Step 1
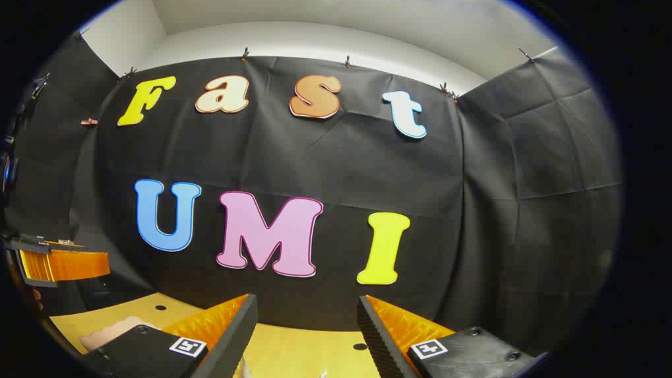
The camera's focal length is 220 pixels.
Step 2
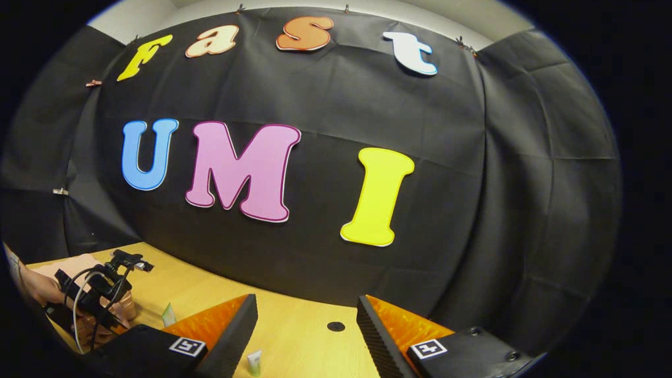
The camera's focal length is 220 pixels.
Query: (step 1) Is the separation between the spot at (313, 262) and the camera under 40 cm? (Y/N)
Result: N
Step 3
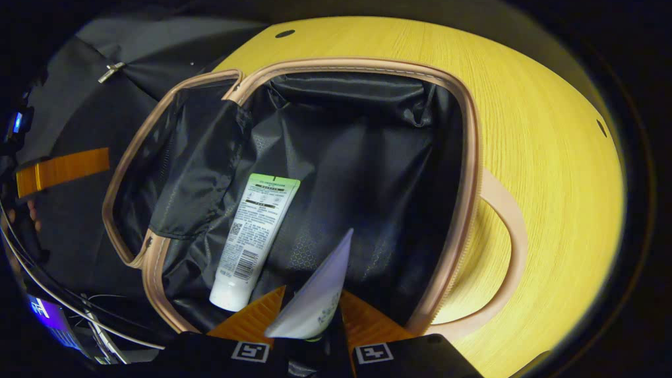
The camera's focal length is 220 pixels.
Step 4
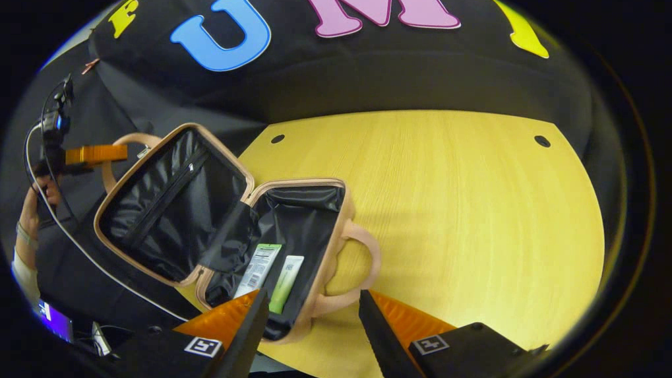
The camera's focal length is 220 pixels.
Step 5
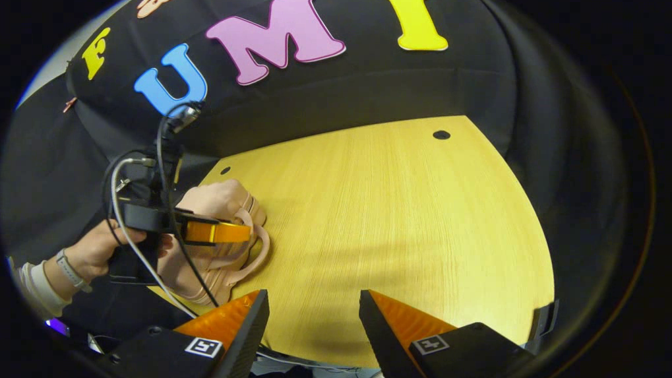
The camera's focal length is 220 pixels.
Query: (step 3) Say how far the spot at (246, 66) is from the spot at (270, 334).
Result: Looks like 53.2 cm.
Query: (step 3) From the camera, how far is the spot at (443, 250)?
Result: It's roughly 10.0 cm from the lens.
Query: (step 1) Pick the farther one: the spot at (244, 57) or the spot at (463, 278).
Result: The spot at (244, 57).
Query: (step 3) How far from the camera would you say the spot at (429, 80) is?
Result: 14.8 cm from the camera.
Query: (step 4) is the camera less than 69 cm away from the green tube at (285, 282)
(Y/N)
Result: Y
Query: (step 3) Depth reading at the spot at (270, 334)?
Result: Somewhere near 6.8 cm.
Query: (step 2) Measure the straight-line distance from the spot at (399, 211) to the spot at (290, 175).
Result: Approximately 32.9 cm.
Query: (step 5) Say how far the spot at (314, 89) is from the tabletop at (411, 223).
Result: That's roughly 53.0 cm.
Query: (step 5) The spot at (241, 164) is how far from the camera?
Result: I'd say 83.1 cm.
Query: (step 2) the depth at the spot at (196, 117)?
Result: About 55.6 cm from the camera.
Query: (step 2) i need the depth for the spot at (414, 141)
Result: Roughly 57.0 cm.
